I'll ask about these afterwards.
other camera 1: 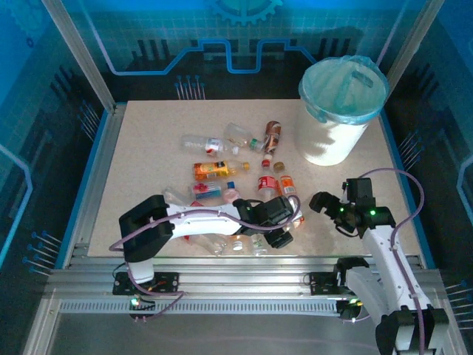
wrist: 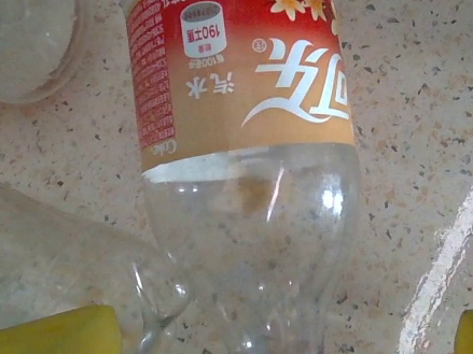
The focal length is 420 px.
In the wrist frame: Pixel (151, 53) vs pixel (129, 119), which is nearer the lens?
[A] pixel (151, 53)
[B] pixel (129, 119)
A
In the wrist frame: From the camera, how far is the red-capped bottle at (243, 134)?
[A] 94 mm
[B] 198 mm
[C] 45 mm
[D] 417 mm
A
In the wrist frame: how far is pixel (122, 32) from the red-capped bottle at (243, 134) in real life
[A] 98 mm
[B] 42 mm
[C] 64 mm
A
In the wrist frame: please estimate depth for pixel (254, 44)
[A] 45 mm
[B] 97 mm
B
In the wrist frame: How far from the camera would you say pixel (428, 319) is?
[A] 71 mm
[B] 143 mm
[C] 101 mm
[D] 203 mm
B
